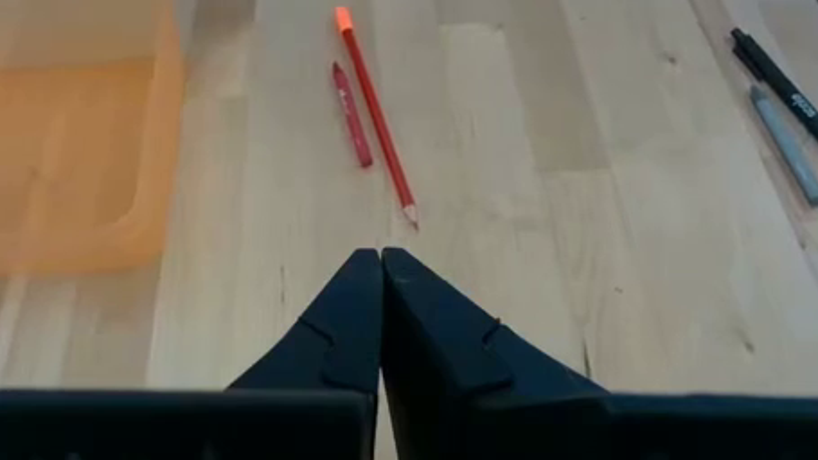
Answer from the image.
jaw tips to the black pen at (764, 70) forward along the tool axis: 30 centimeters.
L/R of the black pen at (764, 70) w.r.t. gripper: Right.
